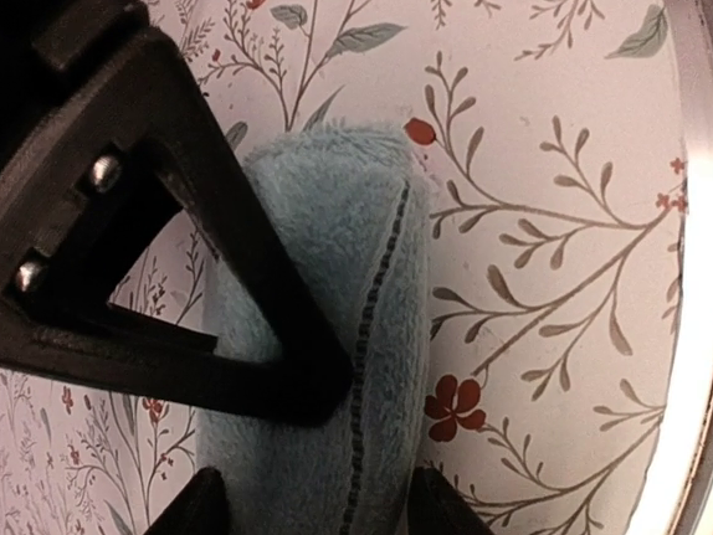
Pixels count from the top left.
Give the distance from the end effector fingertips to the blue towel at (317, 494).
0.6 cm
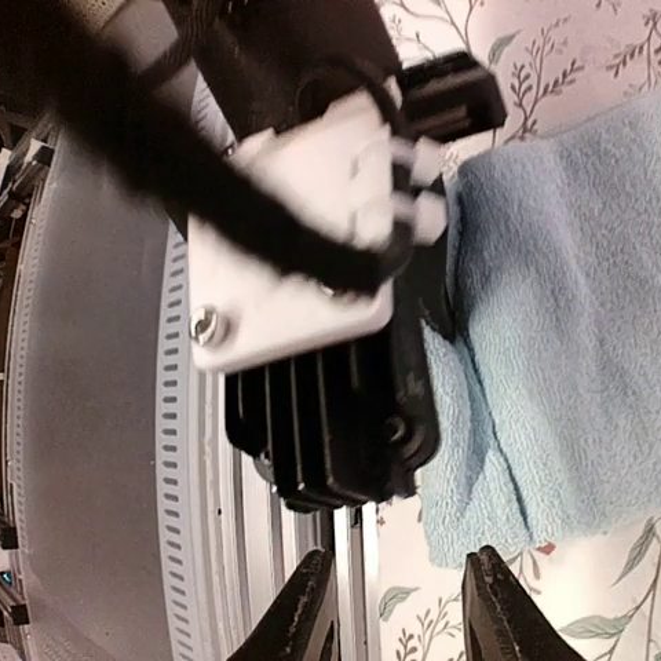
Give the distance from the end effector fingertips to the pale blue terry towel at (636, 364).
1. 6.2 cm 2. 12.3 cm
2. 12.3 cm
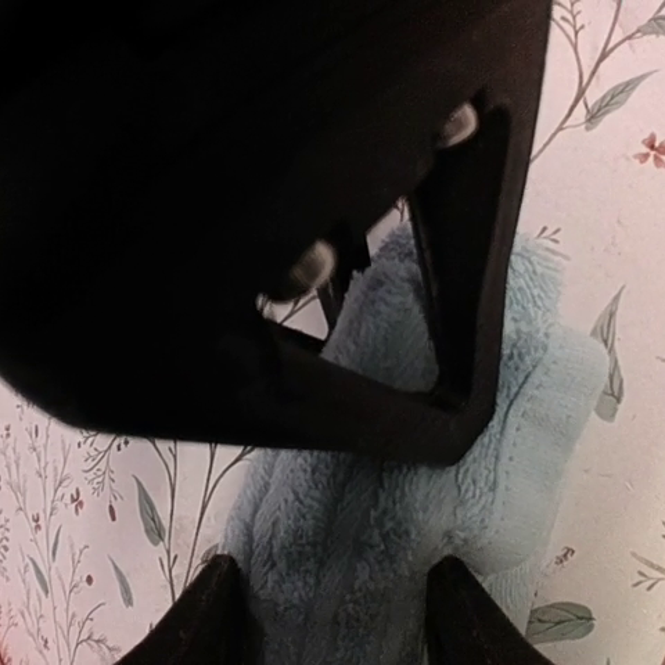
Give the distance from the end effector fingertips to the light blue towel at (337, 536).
0.8 cm
